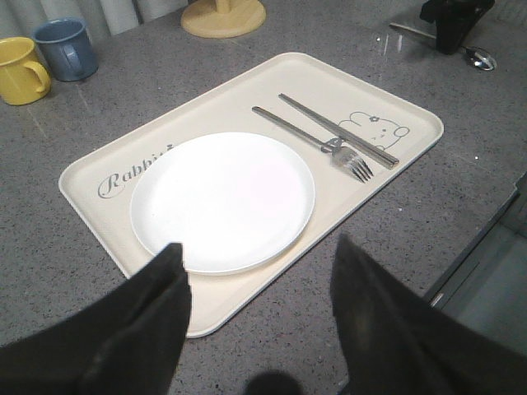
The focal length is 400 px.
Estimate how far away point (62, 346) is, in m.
0.066
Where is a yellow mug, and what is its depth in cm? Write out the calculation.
Position in the image: (25, 78)
Edge pixels: (25, 38), (25, 104)
Span in pixels = 104 − 38 = 66 px
Actual span ≈ 9.0 cm
Depth = focal length × actual span ÷ span in pixels = 400 × 9.0 ÷ 66 = 54.5 cm
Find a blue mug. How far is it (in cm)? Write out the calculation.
Position in the image: (62, 40)
Edge pixels: (56, 19), (73, 79)
Span in pixels = √((73 − 56)² + (79 − 19)²) = 62 px
Actual span ≈ 9.2 cm
Depth = focal length × actual span ÷ span in pixels = 400 × 9.2 ÷ 62 = 59.4 cm
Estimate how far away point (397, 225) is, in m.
0.385
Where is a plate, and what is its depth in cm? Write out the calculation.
Position in the image: (229, 195)
Edge pixels: (133, 230), (311, 176)
Span in pixels = √((311 − 133)² + (230 − 176)²) = 186 px
Actual span ≈ 18.0 cm
Depth = focal length × actual span ÷ span in pixels = 400 × 18.0 ÷ 186 = 38.7 cm
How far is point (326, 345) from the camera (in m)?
0.312
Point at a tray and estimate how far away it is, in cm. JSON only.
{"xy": [97, 183], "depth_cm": 45.0}
